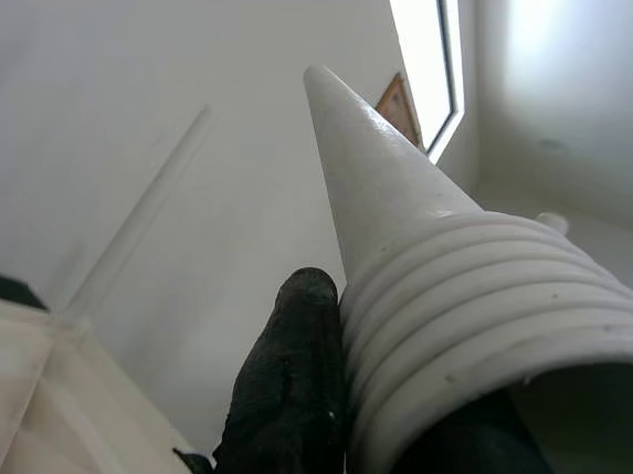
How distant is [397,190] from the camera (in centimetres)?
9.1

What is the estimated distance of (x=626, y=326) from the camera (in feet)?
0.259

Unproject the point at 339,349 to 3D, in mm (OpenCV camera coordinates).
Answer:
(4, 17, 69)

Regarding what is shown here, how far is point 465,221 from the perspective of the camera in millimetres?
70

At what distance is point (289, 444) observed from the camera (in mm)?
73

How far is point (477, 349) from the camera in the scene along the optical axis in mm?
76

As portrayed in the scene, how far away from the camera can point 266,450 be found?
74 mm

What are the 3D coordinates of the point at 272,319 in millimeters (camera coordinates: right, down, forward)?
(-7, 14, 74)

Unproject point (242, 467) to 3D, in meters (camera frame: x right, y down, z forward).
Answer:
(-0.012, 0.039, 0.075)

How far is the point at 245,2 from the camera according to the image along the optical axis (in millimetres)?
876

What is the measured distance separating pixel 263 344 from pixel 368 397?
1.8cm

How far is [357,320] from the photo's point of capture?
0.071m

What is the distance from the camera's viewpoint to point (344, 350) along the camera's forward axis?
0.231 ft
